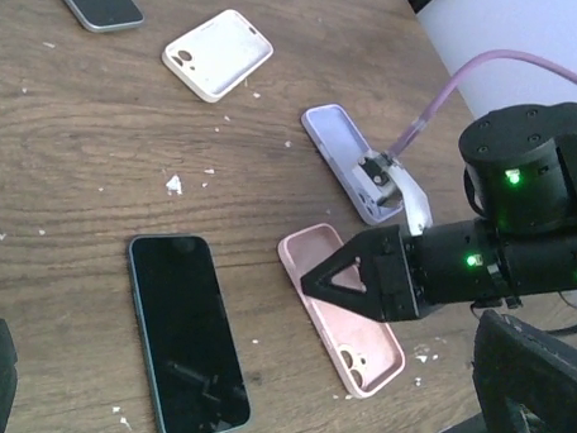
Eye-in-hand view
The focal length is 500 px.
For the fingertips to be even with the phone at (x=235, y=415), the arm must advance 7 inches.
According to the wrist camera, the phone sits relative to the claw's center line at 9 inches down.
